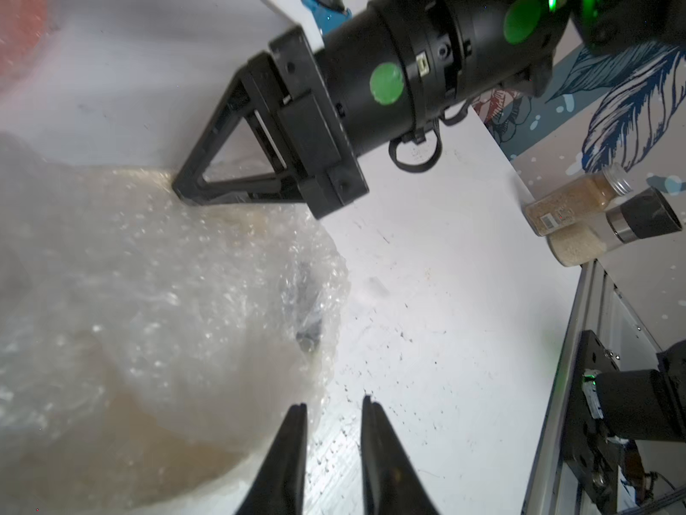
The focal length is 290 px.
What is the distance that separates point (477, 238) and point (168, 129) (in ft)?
1.08

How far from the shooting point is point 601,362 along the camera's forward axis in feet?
1.25

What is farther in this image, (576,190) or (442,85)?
(576,190)

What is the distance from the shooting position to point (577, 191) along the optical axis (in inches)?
15.80

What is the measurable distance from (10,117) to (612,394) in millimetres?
526

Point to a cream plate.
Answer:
(173, 449)

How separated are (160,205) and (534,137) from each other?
24.68 inches

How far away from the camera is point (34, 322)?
11.8cm

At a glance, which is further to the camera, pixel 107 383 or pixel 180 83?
pixel 180 83

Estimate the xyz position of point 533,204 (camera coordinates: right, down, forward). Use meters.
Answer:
(0.289, -0.076, 0.447)

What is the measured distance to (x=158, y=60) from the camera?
19.8 centimetres

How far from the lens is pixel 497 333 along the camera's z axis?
11.89 inches

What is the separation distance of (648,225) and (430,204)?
0.990 feet

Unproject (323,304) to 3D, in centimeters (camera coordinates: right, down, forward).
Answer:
(-1.4, 3.0, 20.1)

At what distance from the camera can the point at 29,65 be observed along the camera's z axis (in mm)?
152

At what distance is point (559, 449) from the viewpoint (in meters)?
0.29

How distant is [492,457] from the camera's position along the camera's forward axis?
236mm

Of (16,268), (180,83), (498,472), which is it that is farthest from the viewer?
(498,472)
